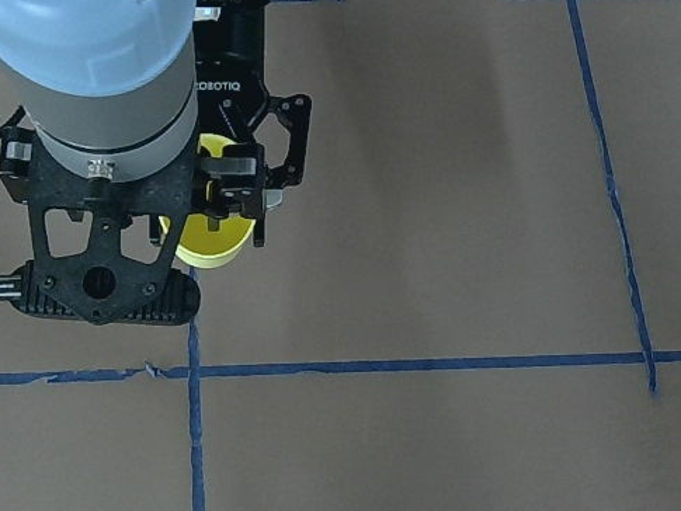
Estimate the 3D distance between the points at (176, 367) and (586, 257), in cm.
39.0
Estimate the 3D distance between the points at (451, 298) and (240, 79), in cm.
32.0
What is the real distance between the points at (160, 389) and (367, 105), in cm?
34.9
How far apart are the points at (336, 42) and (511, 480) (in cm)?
45.7
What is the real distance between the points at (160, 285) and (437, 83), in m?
0.600
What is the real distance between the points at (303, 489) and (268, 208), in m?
0.260
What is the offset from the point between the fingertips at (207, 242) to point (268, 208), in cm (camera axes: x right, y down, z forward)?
4.2, -2.3, -0.4
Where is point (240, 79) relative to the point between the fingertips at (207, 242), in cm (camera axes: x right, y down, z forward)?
2.3, -11.3, 0.5
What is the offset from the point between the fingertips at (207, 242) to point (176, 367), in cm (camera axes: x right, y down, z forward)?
-3.6, 10.5, 16.9
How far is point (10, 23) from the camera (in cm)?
30.2
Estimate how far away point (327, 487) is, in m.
0.797
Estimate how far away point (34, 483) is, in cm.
78.9
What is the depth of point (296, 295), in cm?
86.9
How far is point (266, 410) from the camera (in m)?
0.821
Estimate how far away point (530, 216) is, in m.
0.914
